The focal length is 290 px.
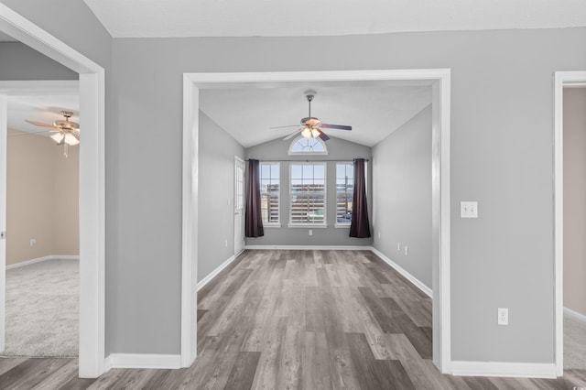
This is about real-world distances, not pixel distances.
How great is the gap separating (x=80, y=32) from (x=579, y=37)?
3.34m

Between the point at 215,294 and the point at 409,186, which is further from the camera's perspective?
the point at 409,186

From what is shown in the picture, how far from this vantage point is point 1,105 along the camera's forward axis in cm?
228

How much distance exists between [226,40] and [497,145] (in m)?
2.10

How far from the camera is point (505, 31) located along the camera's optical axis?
6.67 ft

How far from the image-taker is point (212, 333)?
8.55 feet

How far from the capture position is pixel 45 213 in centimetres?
558

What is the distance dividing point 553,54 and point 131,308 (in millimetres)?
3525

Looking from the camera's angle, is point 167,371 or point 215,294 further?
point 215,294

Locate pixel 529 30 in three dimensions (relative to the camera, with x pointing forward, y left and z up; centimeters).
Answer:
(202, -166, 115)

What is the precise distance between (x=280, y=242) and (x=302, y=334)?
14.7 feet

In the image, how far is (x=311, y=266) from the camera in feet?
17.1

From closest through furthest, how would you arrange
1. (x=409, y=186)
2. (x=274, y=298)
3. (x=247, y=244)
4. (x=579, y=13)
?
(x=579, y=13), (x=274, y=298), (x=409, y=186), (x=247, y=244)

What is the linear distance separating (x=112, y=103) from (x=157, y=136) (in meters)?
0.40

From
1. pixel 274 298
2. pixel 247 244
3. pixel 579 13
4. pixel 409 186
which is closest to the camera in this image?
pixel 579 13

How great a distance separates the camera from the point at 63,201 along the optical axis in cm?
570

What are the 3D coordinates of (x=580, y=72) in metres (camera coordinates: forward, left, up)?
(1.99, -1.98, 0.84)

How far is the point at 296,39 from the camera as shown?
6.97 ft

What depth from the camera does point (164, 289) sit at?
2.13m

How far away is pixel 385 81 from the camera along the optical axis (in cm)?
211

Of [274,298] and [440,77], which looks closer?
[440,77]

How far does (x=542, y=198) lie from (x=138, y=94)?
9.84ft

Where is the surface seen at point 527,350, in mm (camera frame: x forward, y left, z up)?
(2021, -1644, -1086)
